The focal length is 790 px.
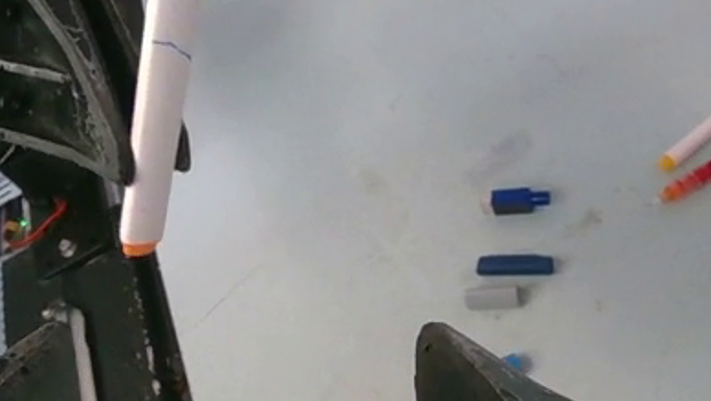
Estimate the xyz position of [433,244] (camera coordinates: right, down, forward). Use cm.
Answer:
(4.6, 2.8, 50.4)

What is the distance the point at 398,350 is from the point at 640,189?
0.548ft

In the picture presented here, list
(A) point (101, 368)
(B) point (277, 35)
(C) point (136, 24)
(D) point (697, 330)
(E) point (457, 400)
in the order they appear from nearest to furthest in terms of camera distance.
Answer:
(E) point (457, 400), (C) point (136, 24), (D) point (697, 330), (A) point (101, 368), (B) point (277, 35)

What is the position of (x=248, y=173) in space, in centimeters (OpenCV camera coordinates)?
(-8.3, -2.0, 59.4)

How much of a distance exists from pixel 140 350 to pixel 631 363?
0.310 m

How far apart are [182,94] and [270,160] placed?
39.6cm

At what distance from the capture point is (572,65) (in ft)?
1.798

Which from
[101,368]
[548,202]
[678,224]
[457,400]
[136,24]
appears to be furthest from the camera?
[101,368]

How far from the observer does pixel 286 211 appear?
0.560 metres

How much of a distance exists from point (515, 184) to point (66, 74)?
1.120 ft

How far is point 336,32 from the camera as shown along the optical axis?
2.133ft

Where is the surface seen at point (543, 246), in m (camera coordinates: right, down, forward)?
(0.107, 0.027, 0.479)

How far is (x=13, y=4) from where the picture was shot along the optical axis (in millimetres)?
238

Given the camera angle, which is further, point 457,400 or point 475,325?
point 475,325

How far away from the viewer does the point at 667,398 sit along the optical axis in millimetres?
407

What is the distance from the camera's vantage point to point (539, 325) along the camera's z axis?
451mm

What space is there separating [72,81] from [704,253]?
353 mm

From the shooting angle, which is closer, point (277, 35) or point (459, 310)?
point (459, 310)

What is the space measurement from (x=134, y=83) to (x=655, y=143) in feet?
1.188

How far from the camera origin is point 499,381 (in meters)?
0.108

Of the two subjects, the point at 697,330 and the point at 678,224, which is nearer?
the point at 697,330

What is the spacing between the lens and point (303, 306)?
50.9 cm

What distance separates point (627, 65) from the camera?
1.751 feet
